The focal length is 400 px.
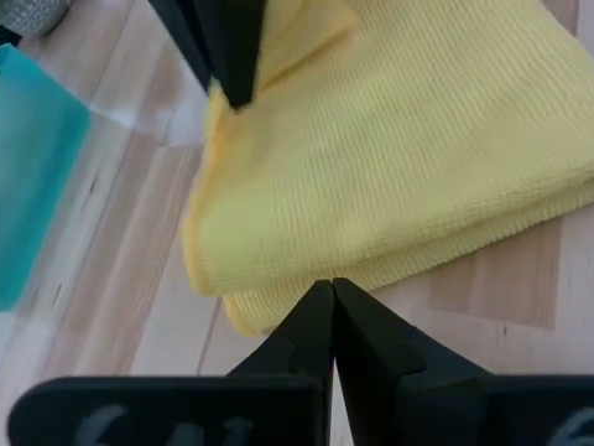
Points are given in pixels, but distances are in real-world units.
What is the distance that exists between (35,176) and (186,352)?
0.641ft

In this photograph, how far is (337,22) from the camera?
16.1cm

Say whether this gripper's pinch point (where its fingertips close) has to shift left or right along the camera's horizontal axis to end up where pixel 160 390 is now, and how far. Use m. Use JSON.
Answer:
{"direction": "left", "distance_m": 0.021}

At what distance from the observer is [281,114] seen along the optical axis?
159 mm

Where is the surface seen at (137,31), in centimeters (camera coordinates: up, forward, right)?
(16.0, 33.4, -13.4)

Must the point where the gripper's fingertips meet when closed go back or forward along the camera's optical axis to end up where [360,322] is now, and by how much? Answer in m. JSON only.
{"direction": "back", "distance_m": 0.032}

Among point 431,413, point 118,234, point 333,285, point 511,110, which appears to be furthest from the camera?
point 118,234

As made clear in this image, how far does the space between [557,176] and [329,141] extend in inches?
2.82

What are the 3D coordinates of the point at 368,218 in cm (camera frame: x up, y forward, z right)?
(0.1, 12.6, 2.2)

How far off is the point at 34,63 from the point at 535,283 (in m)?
0.332

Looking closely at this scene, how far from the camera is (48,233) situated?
0.950 feet

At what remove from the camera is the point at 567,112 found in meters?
0.117

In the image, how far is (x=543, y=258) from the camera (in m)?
0.128

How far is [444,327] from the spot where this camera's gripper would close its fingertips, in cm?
5.1

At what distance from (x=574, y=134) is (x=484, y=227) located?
1.41 inches

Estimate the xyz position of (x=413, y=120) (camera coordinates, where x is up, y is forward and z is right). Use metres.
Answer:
(0.035, 0.139, 0.040)

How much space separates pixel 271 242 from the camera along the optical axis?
13.4 cm

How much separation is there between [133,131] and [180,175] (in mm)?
73

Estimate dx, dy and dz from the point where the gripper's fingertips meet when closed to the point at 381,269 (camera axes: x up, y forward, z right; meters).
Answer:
(0.004, 0.031, 0.021)

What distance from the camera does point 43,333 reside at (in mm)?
248

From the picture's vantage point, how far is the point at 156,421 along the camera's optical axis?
0.035m

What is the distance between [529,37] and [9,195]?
1.024 feet

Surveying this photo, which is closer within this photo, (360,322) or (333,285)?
(360,322)

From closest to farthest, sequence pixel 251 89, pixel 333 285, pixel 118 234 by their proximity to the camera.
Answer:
pixel 333 285, pixel 251 89, pixel 118 234

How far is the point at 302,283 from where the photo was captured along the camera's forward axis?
14.2 cm

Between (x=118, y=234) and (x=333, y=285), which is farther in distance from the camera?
(x=118, y=234)

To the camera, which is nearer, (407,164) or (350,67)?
(407,164)
